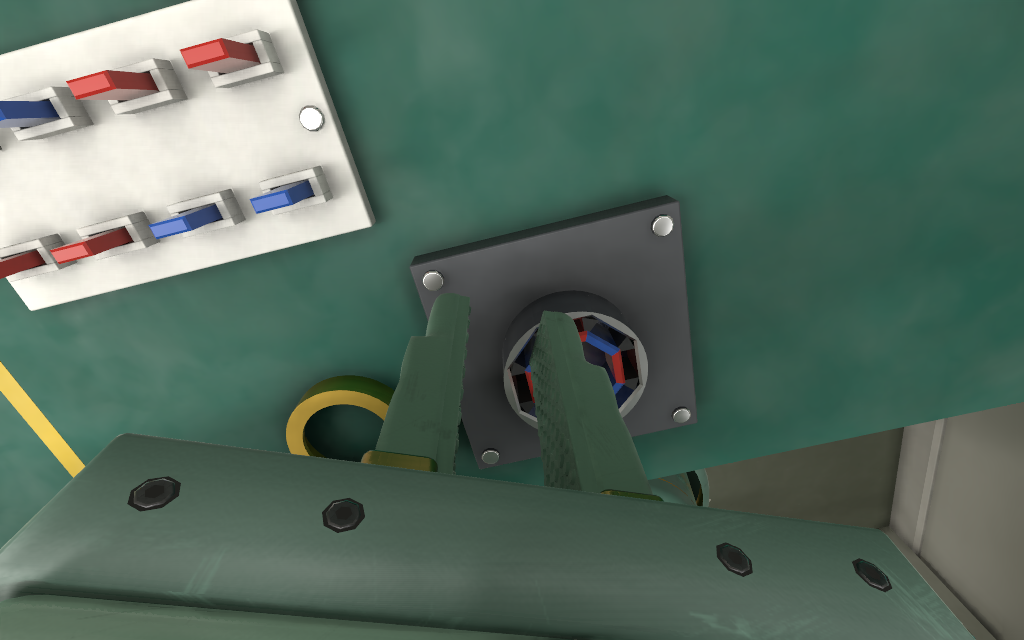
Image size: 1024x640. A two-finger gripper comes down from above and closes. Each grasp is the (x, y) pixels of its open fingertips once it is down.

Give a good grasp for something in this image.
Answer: [[271, 141], [313, 237]]

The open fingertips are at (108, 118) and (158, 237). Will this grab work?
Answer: No

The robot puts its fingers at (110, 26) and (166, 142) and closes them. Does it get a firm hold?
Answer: Yes

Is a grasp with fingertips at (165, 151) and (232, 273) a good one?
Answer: Yes

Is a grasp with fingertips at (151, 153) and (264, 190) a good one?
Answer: No

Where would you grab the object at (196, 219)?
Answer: [[179, 166], [225, 259]]

